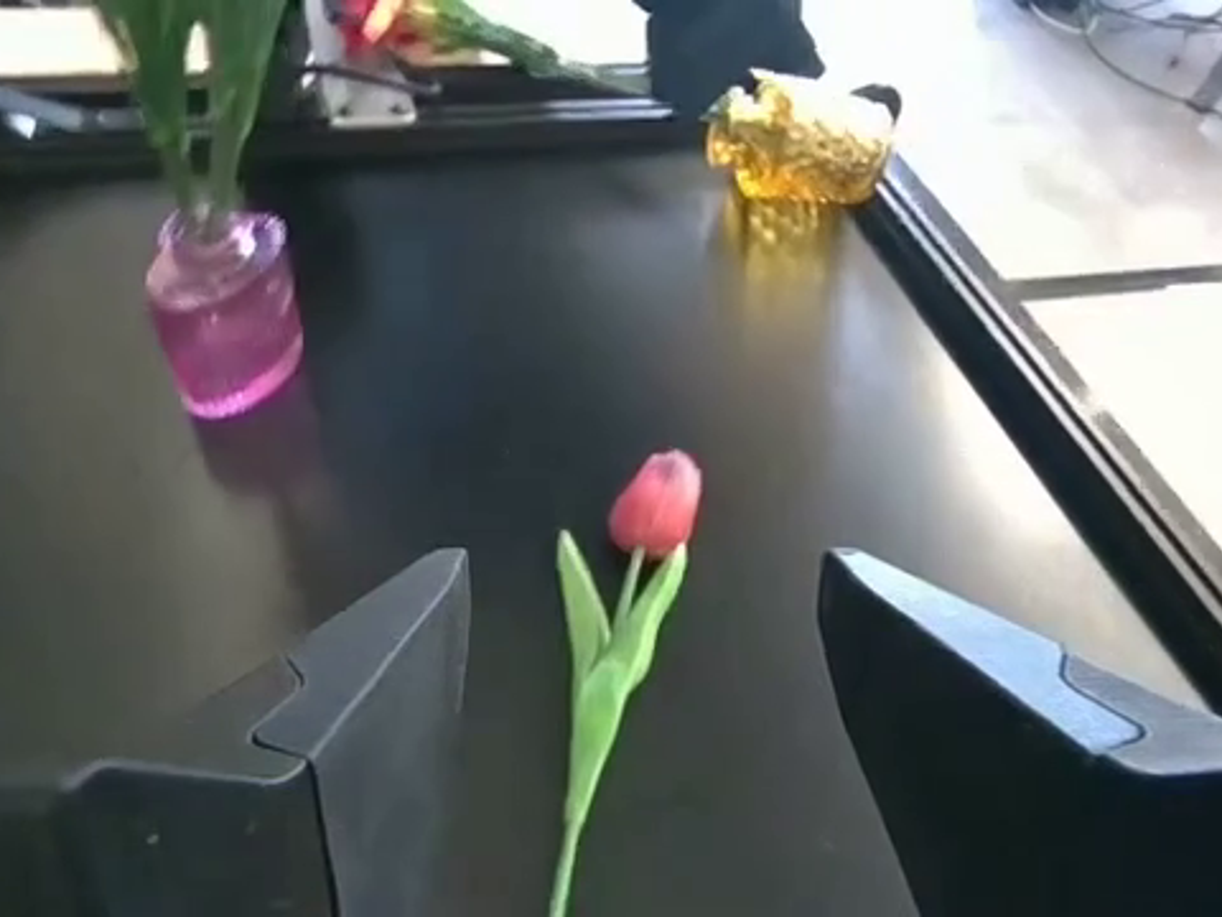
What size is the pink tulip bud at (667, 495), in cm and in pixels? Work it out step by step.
Actual size ≈ 4.6 cm
Opposite edges: (631, 550), (692, 459)
Size in pixels = √((692 - 631)² + (550 - 459)²) = 110 px
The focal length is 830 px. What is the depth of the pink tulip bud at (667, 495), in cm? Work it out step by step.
Distance = focal length × actual size / size in pixels = 830 × 4.6 / 110 = 34.7 cm
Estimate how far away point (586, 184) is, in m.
0.52
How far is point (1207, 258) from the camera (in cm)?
203.6
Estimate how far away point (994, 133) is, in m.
2.29
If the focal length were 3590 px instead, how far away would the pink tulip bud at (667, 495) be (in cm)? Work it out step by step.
Distance = focal length × actual size / size in pixels = 3590 × 4.6 / 110 = 150.1 cm
